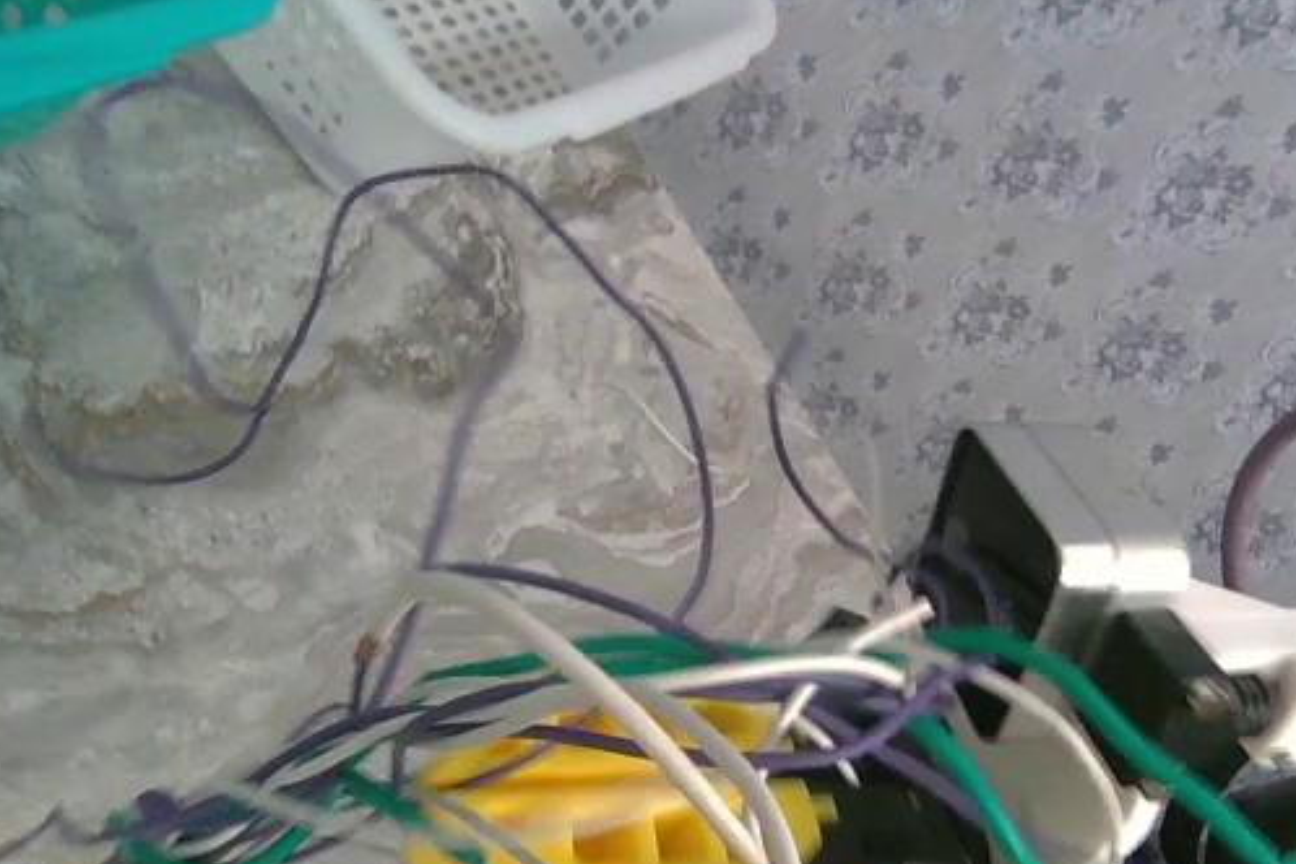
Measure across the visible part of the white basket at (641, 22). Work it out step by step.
True span ~ 21.6 cm
Edges: (227, 59), (748, 59)
Apparent span = 748 - 227 = 521 px
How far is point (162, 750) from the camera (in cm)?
30.6
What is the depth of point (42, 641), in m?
0.293
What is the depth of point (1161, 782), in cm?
15.2
